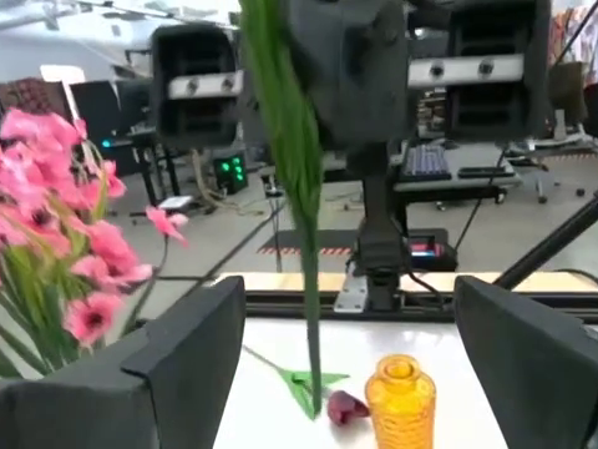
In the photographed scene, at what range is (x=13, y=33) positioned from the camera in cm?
442.0

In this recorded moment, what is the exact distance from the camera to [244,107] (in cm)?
21.1

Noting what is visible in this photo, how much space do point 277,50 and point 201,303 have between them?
8.5 centimetres

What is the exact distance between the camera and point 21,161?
20.0 cm

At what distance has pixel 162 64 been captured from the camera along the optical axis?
0.706 ft

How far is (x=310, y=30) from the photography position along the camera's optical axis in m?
0.137

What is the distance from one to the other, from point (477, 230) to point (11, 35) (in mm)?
5103

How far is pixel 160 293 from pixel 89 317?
295.5cm

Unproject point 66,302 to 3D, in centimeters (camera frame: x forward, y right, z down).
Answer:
(21.9, -12.3, 4.1)

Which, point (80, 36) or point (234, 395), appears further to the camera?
point (80, 36)

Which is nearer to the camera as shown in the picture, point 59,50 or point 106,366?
point 106,366

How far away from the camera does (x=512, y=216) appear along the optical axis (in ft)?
11.294

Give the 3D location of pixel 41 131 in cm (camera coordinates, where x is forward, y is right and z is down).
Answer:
(21.0, -13.0, -4.7)

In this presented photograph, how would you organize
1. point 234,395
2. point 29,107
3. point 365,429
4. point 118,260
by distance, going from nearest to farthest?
point 118,260, point 365,429, point 234,395, point 29,107

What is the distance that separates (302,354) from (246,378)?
0.302 feet

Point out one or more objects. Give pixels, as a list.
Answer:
- held stems (294, 162)

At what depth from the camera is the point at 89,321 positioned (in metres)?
0.219

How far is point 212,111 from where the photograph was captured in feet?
0.737
